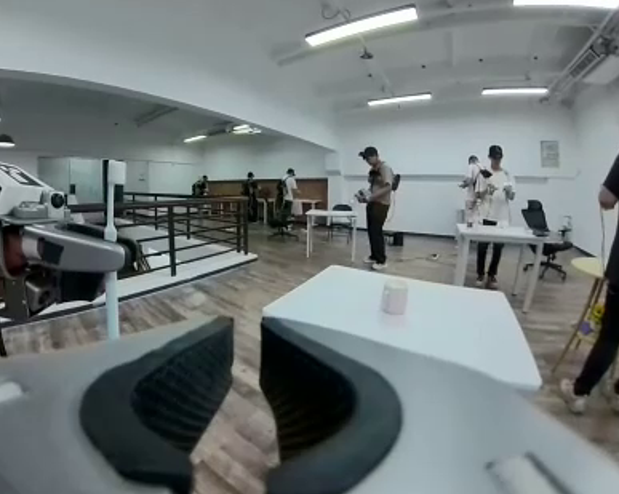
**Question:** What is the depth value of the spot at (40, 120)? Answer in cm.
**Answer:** 241

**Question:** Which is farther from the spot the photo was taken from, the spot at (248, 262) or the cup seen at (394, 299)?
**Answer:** spot at (248, 262)

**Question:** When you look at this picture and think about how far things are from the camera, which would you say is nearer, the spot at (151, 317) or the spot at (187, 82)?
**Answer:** spot at (151, 317)

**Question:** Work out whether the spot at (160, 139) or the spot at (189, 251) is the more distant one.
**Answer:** spot at (160, 139)

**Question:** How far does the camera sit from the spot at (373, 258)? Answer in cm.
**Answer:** 382

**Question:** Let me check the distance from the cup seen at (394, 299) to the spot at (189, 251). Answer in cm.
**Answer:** 331

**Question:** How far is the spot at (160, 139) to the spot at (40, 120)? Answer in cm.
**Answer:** 269

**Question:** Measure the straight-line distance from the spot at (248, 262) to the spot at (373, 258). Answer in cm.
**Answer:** 189

